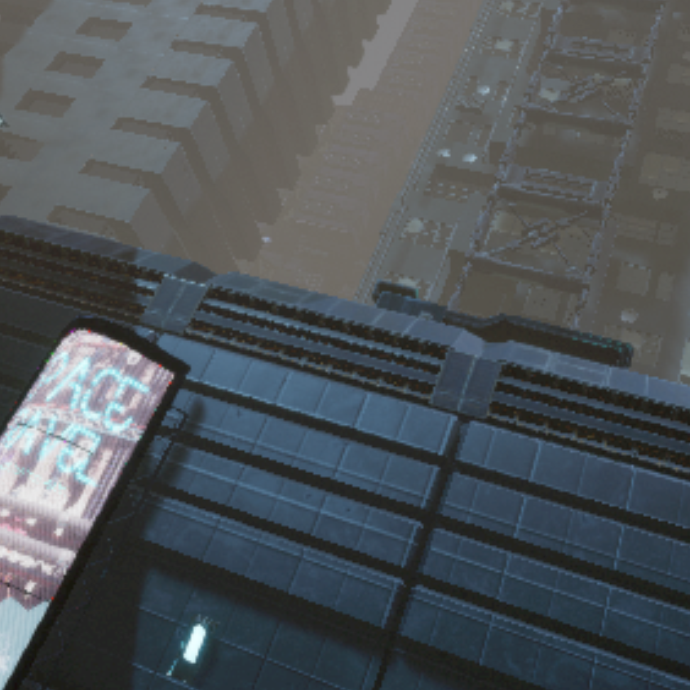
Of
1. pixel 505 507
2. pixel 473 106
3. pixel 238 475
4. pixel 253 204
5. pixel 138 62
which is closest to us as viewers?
pixel 505 507

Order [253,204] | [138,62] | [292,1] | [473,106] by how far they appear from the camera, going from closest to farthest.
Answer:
[473,106] < [138,62] < [292,1] < [253,204]

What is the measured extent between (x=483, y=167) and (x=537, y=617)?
25.9 metres

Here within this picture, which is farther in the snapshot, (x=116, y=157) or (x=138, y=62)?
(x=138, y=62)

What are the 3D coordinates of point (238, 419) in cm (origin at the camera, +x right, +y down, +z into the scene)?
(-182, 126, 1379)

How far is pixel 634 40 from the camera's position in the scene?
34.7 metres

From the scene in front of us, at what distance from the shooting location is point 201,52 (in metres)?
41.6

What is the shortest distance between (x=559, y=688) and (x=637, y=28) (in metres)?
32.8

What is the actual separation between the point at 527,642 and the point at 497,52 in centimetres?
3300

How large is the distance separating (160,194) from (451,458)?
2903 centimetres

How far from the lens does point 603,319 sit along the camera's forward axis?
2966 centimetres

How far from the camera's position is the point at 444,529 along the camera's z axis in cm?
1238

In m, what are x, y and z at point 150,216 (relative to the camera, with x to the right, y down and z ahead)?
(-9.10, -6.14, 37.03)

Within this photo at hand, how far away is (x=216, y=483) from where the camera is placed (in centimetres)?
1327

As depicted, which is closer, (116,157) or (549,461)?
(549,461)

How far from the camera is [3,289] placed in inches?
631

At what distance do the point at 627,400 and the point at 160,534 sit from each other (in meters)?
8.12

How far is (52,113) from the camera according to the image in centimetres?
4098

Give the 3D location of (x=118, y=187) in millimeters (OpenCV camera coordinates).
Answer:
(-10529, -7475, 36761)

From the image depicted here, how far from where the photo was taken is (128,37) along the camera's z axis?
42.3m

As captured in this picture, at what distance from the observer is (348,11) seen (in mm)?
51979

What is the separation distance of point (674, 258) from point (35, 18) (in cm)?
3755

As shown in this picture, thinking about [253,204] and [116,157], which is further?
[253,204]
